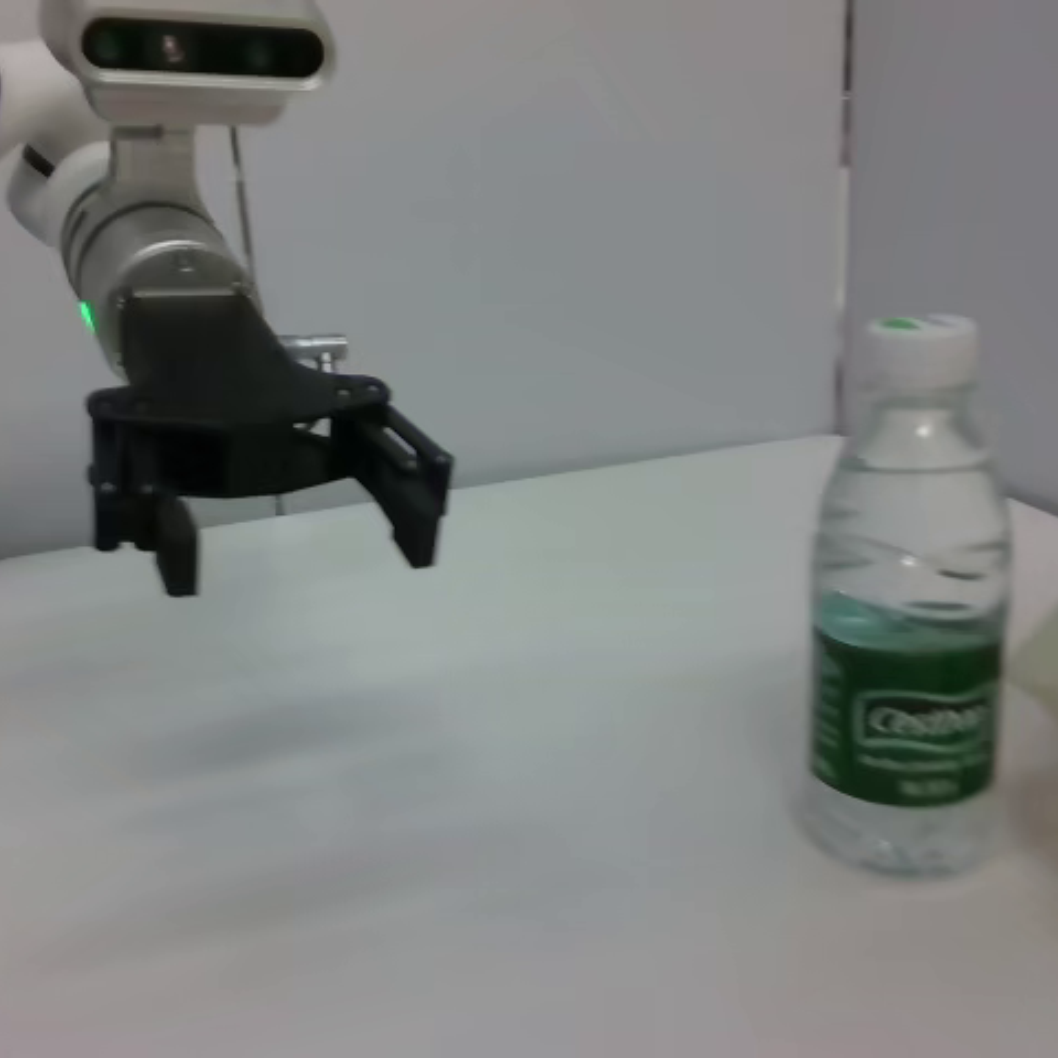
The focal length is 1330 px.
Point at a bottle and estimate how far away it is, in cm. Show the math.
Position in the image: (911, 585)
Opposite edges: (900, 874), (922, 319)
Apparent size = √((922 − 900)² + (874 − 319)²) = 555 px
Physical size ≈ 18.2 cm
Depth = focal length × physical size / apparent size = 1330 × 18.2 / 555 = 43.6 cm
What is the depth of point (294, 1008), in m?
0.400
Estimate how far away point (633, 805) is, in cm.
49.5
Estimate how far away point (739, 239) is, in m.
0.915
